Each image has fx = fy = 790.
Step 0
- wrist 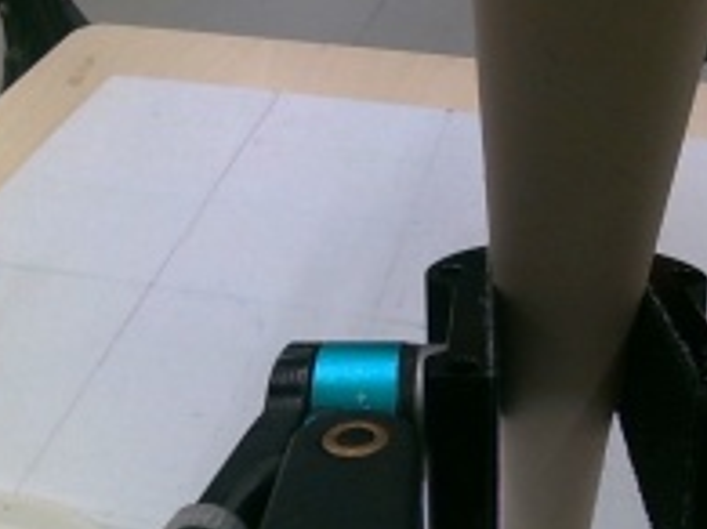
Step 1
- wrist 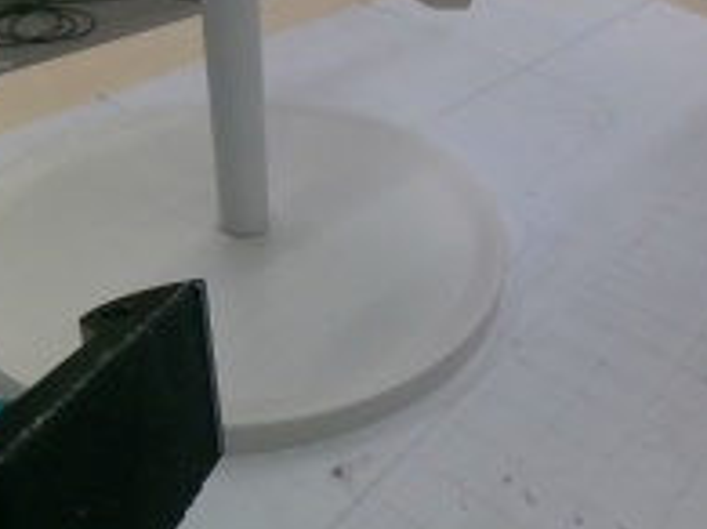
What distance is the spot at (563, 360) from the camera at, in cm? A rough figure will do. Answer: 28 cm.
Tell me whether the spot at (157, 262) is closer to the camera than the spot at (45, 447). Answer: No.
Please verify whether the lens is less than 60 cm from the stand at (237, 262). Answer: Yes.
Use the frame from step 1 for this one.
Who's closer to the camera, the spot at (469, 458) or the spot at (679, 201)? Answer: The spot at (469, 458).
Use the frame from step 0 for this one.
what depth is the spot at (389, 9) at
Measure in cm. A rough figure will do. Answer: 198 cm.
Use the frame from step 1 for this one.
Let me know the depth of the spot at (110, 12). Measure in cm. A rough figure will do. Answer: 205 cm.
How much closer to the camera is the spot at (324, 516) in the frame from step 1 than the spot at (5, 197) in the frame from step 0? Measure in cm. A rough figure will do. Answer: 28 cm.
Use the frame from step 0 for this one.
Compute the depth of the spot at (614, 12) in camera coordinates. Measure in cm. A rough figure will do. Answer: 6 cm.
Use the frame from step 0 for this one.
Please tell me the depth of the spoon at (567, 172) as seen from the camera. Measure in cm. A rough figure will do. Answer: 7 cm.
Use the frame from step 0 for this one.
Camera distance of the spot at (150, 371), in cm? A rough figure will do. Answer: 40 cm.
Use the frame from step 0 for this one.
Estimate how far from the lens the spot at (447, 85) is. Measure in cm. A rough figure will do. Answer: 58 cm.
